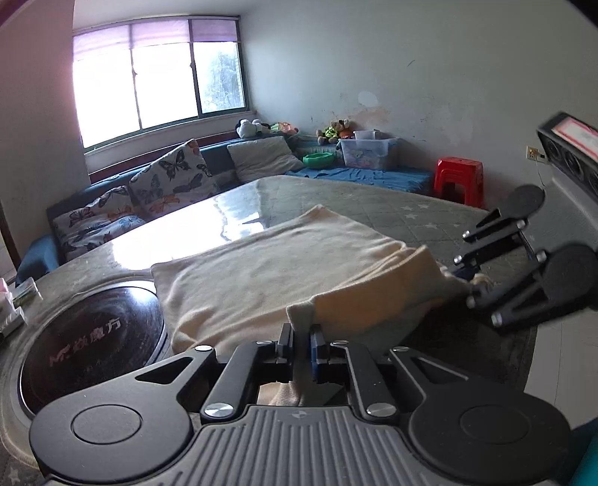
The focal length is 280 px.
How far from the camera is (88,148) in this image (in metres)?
1.906

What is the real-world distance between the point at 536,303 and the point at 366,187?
19.51 inches

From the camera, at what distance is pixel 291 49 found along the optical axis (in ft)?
7.253

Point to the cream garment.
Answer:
(269, 277)

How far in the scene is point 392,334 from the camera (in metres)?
0.173

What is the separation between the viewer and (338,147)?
220.2cm

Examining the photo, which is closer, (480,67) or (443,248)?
(443,248)

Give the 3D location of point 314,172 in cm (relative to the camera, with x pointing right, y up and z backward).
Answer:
(11.0, 71.5, -210.4)

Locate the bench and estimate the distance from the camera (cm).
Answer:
[458,177], 150.5 cm

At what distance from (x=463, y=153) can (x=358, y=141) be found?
0.816m

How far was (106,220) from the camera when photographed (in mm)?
1458

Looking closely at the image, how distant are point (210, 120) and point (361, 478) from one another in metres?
3.233

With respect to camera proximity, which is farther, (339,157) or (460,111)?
(339,157)

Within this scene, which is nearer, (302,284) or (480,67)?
(302,284)

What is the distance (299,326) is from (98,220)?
1848 millimetres

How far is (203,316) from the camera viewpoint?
0.254m

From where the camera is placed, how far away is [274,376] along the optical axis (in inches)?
3.96

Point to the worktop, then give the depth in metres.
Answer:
[411,209], 0.452 metres

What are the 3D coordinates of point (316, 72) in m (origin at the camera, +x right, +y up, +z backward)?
(0.147, 1.817, -2.192)

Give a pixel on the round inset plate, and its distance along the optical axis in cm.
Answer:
[86,337], 24.6 cm

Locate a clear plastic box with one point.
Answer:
(368, 153)

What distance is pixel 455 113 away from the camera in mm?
1568

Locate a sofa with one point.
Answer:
(39,258)
